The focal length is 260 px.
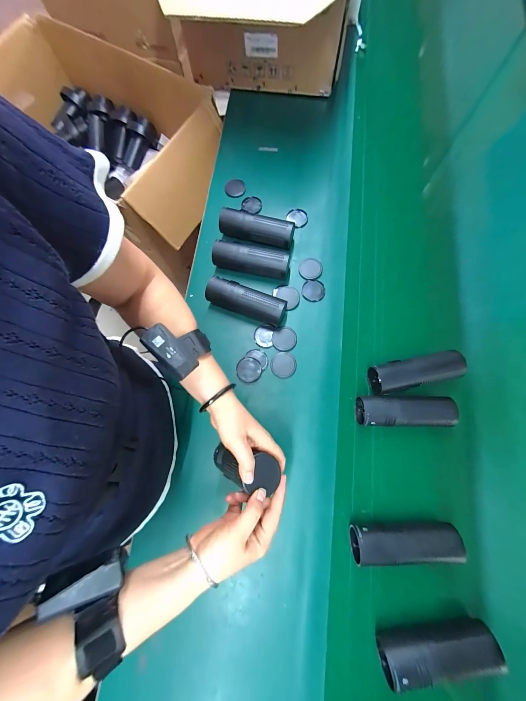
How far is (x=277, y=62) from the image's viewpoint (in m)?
0.66

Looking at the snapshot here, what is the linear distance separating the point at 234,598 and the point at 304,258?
0.66 metres

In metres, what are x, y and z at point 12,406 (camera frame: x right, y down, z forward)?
(-0.143, 0.032, 0.147)

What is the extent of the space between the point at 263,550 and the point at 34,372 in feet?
0.97

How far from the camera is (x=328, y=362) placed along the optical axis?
52.8cm

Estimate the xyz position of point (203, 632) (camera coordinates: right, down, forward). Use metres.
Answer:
(-0.096, 0.457, 0.418)

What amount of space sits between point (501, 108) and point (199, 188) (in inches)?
55.68

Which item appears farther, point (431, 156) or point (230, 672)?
point (431, 156)

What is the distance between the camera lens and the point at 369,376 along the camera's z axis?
1.631ft

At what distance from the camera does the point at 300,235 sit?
0.61 meters

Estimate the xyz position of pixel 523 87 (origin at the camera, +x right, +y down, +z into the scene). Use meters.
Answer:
(1.034, -1.045, 1.026)

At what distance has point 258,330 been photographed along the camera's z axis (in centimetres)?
55.0

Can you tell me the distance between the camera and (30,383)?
0.496 ft

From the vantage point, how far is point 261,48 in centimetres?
64.0

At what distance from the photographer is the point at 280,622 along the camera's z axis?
41.4cm

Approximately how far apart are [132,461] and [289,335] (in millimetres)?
355

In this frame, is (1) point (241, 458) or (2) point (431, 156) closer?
(1) point (241, 458)

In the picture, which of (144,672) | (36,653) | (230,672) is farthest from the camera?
(144,672)

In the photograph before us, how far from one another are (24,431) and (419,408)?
52.5 centimetres

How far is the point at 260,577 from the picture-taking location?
43.5 centimetres

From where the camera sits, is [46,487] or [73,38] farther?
[73,38]

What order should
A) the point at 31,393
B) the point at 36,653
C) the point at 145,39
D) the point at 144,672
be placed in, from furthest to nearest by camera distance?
1. the point at 145,39
2. the point at 144,672
3. the point at 36,653
4. the point at 31,393

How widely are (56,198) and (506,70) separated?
1724 millimetres
